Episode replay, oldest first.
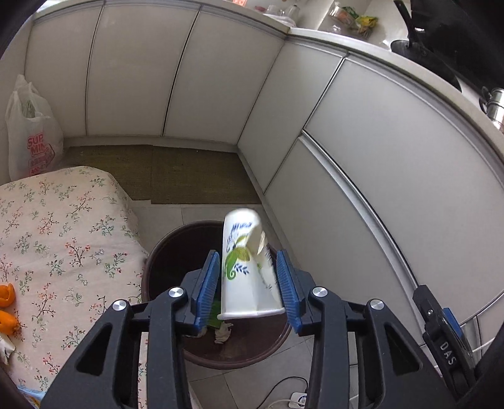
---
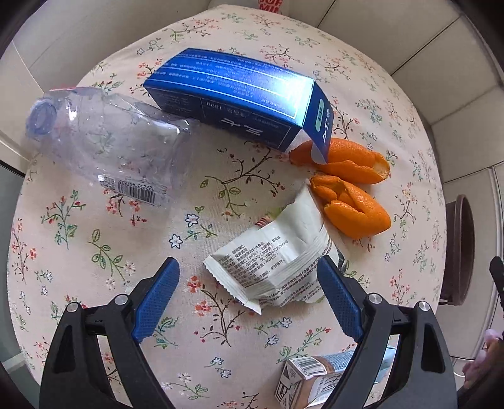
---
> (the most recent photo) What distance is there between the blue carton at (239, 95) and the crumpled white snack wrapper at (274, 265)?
10.6 cm.
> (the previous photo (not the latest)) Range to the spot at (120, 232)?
30.2 cm.
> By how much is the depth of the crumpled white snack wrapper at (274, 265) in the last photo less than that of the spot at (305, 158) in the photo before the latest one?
47.6 cm.
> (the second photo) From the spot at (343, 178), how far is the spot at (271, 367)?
17.2 cm.
